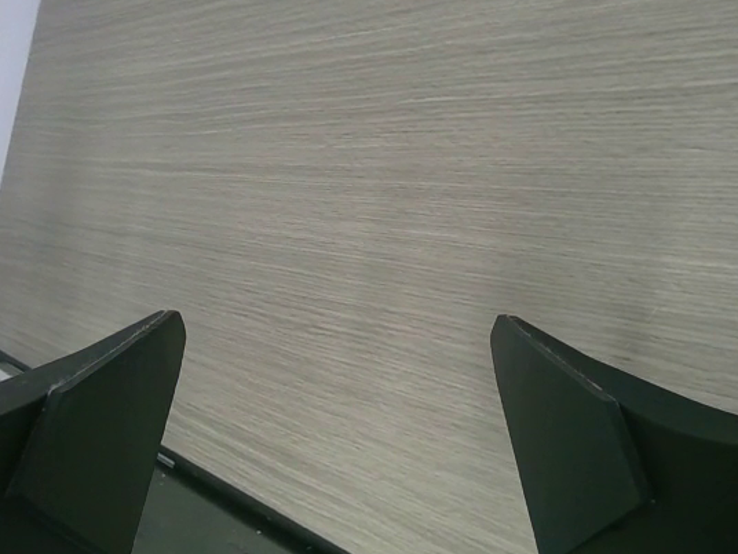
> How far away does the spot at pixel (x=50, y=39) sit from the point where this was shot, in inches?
roughly 24.8 in
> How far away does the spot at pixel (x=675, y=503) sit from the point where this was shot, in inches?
roughly 2.8 in
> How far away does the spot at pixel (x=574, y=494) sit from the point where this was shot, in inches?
roughly 3.9 in
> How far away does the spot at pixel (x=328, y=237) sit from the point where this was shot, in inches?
roughly 14.3 in
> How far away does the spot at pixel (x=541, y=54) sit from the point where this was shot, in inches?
roughly 11.7 in
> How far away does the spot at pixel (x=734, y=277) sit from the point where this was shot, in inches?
roughly 9.5 in
